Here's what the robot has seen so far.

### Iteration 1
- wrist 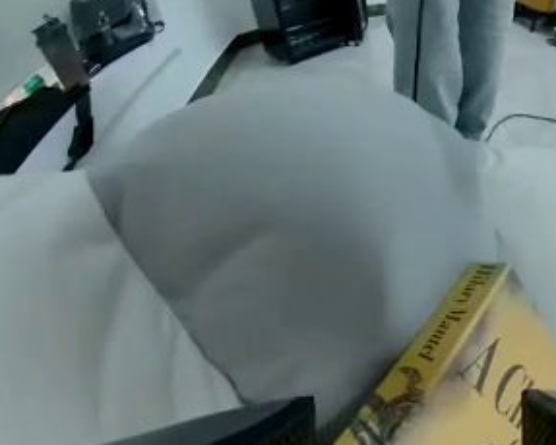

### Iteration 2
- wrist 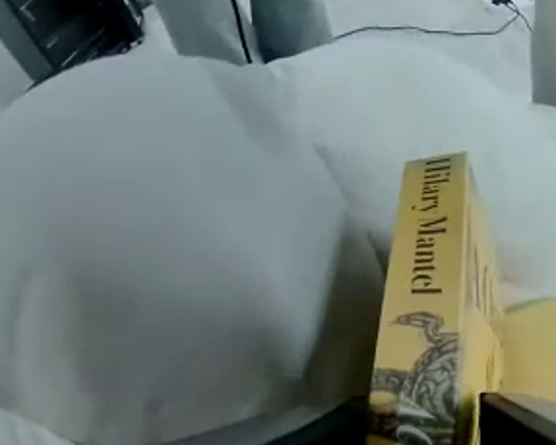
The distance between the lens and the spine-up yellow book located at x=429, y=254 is 9.4 cm.
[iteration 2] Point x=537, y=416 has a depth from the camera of 4.2 cm.
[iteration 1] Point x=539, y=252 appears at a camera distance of 15.6 cm.
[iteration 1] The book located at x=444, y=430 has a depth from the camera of 10.4 cm.
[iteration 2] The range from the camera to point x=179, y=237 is 14.2 cm.
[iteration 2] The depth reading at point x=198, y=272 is 14.0 cm.
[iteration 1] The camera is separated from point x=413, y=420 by 10.4 cm.
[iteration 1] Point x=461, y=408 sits 10.6 cm from the camera.
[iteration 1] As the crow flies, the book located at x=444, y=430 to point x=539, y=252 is 15.4 cm.
